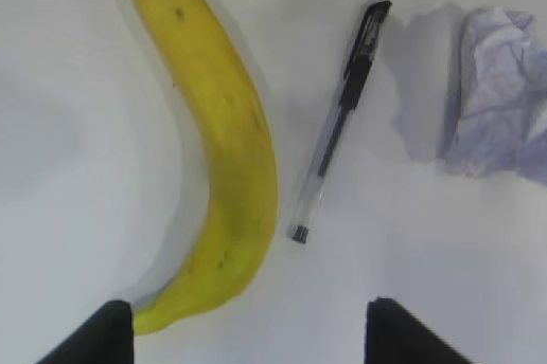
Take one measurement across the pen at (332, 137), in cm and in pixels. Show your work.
Actual span ≈ 15.0 cm
Edges: (296, 240), (381, 1)
Apparent span = sqrt((381 - 296)^2 + (240 - 1)^2) = 254 px
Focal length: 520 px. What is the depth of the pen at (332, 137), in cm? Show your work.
Distance = focal length * actual span / apparent span = 520 * 15.0 / 254 = 30.7 cm
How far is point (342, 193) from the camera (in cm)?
30.5
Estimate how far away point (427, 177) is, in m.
0.317
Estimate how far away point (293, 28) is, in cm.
30.5
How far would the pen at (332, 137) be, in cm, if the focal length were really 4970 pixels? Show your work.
Distance = focal length * actual span / apparent span = 4970 * 15.0 / 254 = 293.5 cm
